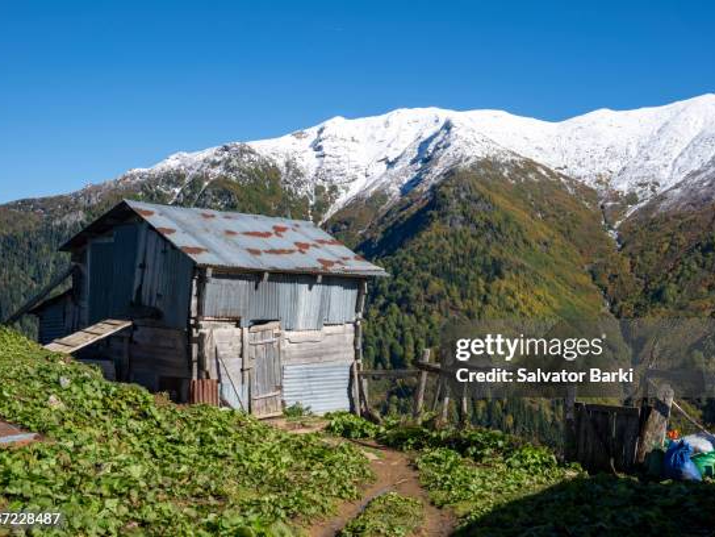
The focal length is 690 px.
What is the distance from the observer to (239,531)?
9032mm

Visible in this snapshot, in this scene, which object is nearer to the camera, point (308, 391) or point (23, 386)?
point (23, 386)

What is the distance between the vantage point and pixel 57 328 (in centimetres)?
2989

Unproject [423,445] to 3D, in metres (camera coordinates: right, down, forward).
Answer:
(1.84, 4.89, 19.07)

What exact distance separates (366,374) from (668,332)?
11349 mm

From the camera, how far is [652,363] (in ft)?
54.7

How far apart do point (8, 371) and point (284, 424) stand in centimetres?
954

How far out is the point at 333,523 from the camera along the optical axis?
466 inches

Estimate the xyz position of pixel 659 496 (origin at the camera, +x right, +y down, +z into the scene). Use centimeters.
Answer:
(512, 387, 1163)

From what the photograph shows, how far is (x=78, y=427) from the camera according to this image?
12303 millimetres

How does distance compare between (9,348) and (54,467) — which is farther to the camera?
(9,348)

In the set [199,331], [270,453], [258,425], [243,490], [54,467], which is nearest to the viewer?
[54,467]

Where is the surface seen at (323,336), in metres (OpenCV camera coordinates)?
(-1.31, 2.64, 26.91)

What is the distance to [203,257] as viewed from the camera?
22.9 m

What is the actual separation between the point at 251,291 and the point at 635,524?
16.4m

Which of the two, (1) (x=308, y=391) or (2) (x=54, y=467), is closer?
(2) (x=54, y=467)

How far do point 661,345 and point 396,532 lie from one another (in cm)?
1111

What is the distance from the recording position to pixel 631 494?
11.9 metres

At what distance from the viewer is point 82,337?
2322cm

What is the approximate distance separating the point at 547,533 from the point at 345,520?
11.8 ft

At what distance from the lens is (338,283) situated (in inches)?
1074

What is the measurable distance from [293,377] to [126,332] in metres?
6.33

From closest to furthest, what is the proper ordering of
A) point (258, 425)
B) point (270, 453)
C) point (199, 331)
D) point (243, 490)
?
point (243, 490)
point (270, 453)
point (258, 425)
point (199, 331)
